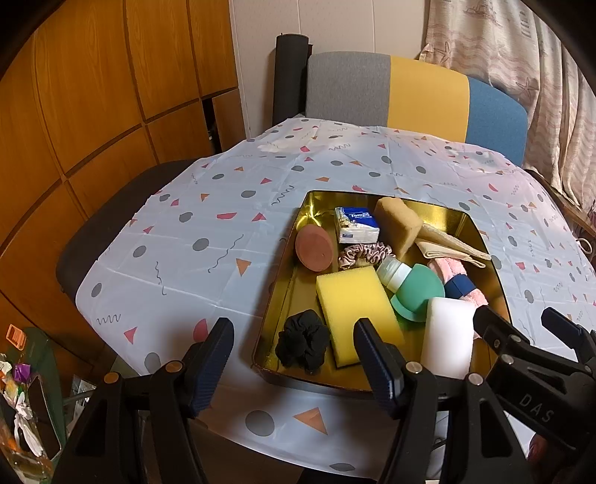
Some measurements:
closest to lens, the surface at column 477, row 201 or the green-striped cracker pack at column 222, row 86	no green-striped cracker pack in this image
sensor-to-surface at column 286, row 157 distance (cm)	56.5
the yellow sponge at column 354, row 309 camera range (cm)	22.5
